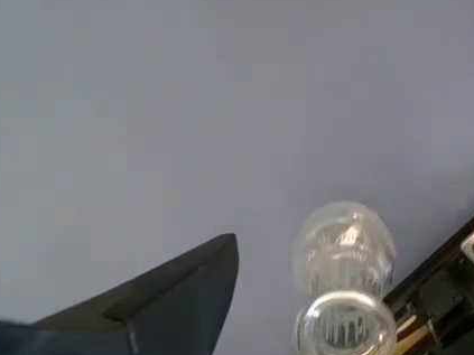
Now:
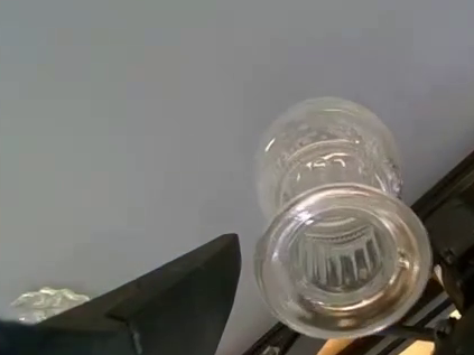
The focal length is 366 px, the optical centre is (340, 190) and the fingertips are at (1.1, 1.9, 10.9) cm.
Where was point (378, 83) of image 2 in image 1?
[381, 183]
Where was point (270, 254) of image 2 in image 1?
[303, 328]
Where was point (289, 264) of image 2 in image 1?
[314, 333]
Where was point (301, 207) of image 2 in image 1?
[322, 297]
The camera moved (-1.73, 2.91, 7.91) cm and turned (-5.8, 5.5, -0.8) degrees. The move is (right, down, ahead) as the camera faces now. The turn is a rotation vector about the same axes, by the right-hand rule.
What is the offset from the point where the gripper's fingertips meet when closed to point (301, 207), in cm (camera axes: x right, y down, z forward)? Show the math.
Match in image 1: (322, 297)
Lens distortion: small
With the camera's turn undone = (322, 297) rotated by (5.8, -5.5, 0.8) degrees = (286, 258)
Disparity in y = 258 - 207 = 51 px
Pixels from centre = 258 - 190 = 68 px
Depth = (focal length * move down - pixels from centre * move ahead) / disparity = (366 * 2.91 - 68 * 7.91) / 51 = (1065.06 - 537.88) / 51 = 527.18 / 51 = 10.3 cm
Right of the camera = (x - centre x) * depth / focal length = (301 - 340) * 10.3 / 366 = -1.1 cm
Down from the camera = (y - centre y) * depth / focal length = (207 - 190) * 10.3 / 366 = 0.5 cm
From the fingertips = (right, down, depth) - fingertips = (-1.1, 0.5, 10.3) - (1.1, 1.9, 10.9) = (-2.2, -1.4, -0.6) cm
Is that point where the fingertips would close? maybe
